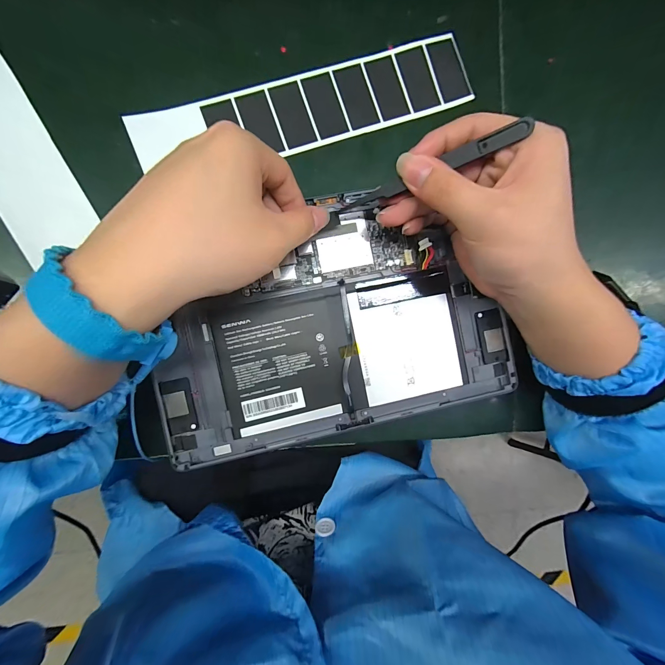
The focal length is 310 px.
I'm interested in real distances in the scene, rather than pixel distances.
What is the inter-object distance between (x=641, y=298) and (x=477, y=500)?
95.7cm

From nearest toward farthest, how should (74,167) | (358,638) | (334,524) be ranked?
(358,638)
(74,167)
(334,524)

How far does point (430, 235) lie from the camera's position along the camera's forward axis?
0.228m

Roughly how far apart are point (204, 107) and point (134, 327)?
202mm

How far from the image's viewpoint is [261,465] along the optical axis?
38.9 cm

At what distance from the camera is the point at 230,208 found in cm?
14.1

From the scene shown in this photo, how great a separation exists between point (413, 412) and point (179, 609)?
0.742 ft

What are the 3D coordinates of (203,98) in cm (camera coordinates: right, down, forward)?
(-9.9, -18.0, 23.6)

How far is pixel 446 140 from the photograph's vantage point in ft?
0.571

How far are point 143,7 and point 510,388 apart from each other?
1.329ft

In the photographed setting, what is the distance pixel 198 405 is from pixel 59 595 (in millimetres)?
611

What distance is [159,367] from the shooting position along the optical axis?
20.9 centimetres

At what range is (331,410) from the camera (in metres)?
0.222

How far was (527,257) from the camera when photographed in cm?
16.5

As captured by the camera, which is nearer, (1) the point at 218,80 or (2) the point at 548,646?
(2) the point at 548,646

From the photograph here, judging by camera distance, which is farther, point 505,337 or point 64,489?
point 505,337

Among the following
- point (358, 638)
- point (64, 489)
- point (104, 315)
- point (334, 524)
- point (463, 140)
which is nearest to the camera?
point (104, 315)

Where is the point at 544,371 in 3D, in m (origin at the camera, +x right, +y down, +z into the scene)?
(0.153, 0.028, 0.221)

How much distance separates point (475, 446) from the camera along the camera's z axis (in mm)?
1026

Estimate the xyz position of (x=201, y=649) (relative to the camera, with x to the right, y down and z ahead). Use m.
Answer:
(-0.083, 0.202, 0.195)

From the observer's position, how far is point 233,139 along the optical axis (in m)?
0.145

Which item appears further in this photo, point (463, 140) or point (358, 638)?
point (358, 638)

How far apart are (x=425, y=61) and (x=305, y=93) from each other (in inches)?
4.05
